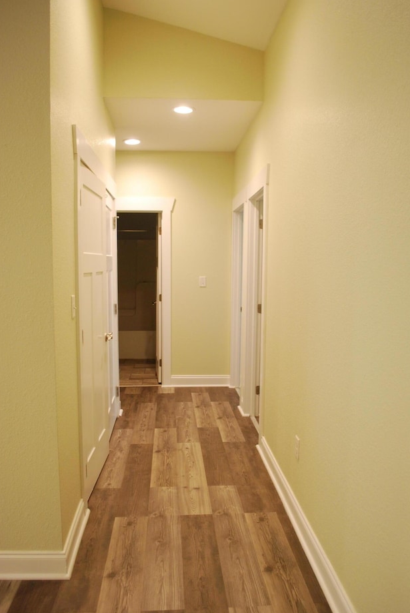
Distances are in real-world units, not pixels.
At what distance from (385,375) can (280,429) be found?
1542 millimetres

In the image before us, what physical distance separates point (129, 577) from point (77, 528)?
0.40 metres

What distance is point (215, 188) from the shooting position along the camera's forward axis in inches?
196

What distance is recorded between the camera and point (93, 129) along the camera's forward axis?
2821 millimetres

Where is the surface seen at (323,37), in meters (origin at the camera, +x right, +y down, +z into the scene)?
(0.53, -1.20, 2.04)

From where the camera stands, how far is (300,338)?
7.93 ft

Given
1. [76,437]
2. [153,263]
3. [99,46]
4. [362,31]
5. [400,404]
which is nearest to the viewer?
[400,404]

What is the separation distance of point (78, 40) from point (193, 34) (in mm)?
1243

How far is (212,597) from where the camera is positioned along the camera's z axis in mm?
1914

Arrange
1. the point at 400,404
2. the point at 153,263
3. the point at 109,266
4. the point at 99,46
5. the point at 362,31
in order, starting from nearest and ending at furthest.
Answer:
the point at 400,404, the point at 362,31, the point at 99,46, the point at 109,266, the point at 153,263

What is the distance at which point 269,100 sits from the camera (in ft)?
10.4

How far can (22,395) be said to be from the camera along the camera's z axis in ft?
6.38

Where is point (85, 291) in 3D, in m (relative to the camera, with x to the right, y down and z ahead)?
(-0.66, -0.08, 2.54)

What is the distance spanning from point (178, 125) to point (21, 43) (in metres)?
2.23

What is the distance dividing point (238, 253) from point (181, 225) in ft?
2.27

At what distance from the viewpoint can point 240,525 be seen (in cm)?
246

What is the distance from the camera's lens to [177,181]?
16.2 ft

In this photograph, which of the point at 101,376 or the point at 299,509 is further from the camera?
the point at 101,376

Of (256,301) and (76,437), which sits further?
(256,301)

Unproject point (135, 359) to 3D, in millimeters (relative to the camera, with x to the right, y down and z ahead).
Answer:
(-1007, 768, 6564)

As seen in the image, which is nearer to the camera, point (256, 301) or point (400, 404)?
point (400, 404)

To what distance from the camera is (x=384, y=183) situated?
144 cm

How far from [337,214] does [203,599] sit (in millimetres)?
1696
